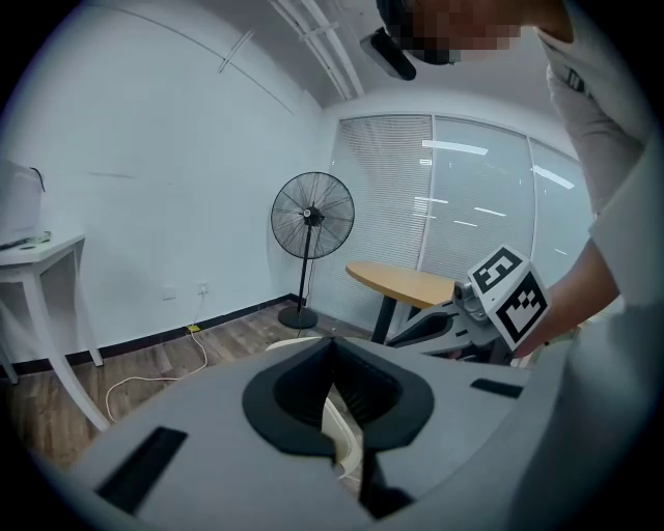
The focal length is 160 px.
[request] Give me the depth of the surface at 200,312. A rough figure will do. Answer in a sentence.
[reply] The distance between the lens and the surface at 200,312 is 1.0 m.
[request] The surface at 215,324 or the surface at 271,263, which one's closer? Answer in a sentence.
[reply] Between the surface at 215,324 and the surface at 271,263, the nearer to the camera turns out to be the surface at 215,324.
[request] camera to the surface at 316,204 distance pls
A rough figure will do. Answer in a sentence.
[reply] Measured from the camera, the surface at 316,204 is 1.4 m away.
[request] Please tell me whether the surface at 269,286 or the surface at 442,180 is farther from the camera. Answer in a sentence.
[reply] For the surface at 269,286 versus the surface at 442,180, the deeper object is the surface at 269,286.
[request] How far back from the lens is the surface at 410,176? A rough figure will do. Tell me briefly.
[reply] The camera depth at the surface at 410,176 is 1.4 m.
